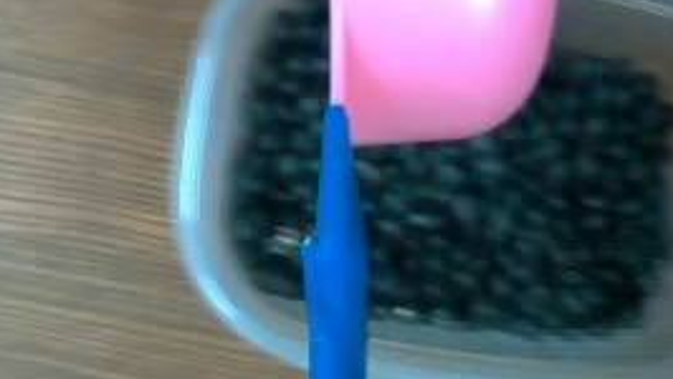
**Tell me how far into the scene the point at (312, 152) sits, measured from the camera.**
Roughly 229 millimetres.

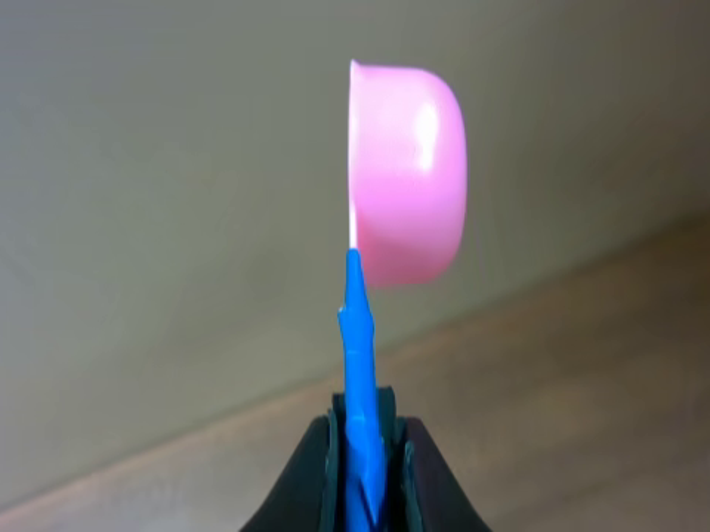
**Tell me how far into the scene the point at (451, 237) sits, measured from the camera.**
Roughly 144 millimetres.

